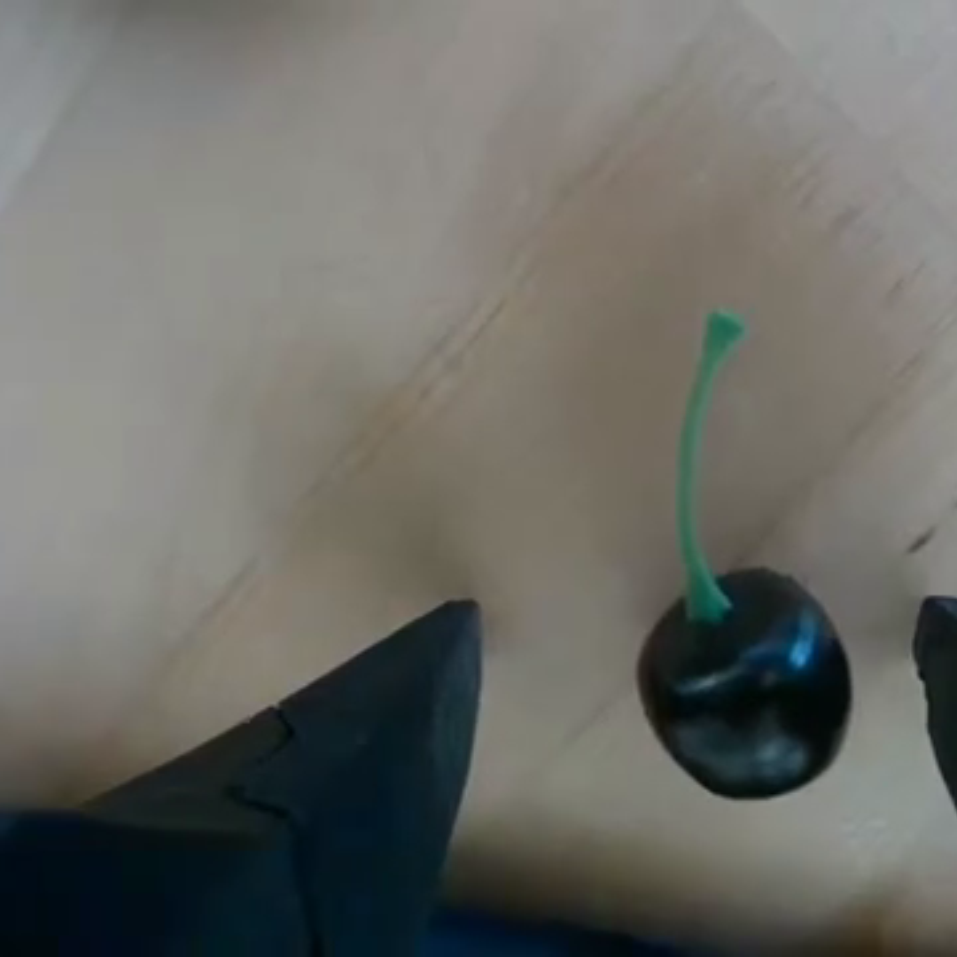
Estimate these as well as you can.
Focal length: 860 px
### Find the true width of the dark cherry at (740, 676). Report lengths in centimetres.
2.3 centimetres.

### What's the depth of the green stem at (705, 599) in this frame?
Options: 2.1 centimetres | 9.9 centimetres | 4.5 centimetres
9.9 centimetres

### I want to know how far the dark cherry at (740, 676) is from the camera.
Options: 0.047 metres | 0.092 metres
0.092 metres

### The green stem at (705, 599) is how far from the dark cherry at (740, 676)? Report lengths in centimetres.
1.1 centimetres.

